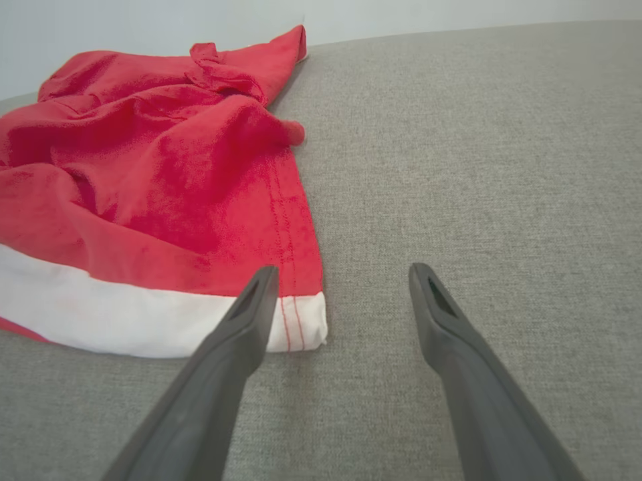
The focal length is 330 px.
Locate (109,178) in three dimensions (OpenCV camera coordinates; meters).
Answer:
(-0.123, -0.037, 0.201)

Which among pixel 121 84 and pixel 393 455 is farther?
pixel 121 84

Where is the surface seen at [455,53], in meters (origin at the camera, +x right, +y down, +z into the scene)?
(0.121, -0.169, 0.281)

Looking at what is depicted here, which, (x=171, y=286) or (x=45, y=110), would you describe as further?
(x=45, y=110)

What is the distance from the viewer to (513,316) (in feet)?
0.400

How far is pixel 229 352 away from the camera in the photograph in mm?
77

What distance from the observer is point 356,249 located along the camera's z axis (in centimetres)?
15.5

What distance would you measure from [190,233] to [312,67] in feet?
0.702

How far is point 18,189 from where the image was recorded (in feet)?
0.648

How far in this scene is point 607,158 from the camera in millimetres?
160

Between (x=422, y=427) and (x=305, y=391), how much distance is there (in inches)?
1.70

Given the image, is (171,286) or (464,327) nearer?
(464,327)

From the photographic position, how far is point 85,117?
22.7 centimetres

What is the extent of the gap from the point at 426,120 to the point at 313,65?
0.154 metres

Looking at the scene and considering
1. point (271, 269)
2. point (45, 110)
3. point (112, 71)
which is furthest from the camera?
point (112, 71)

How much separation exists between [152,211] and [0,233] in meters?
0.093

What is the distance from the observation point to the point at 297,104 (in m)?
0.251

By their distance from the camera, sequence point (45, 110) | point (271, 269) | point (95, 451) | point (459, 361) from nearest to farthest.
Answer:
point (459, 361)
point (271, 269)
point (95, 451)
point (45, 110)

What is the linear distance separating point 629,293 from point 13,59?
939mm

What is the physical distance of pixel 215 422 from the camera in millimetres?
66

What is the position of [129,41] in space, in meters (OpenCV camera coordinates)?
(-0.328, -0.342, 0.581)

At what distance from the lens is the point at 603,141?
0.169 metres

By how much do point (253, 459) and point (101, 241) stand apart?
0.381 feet
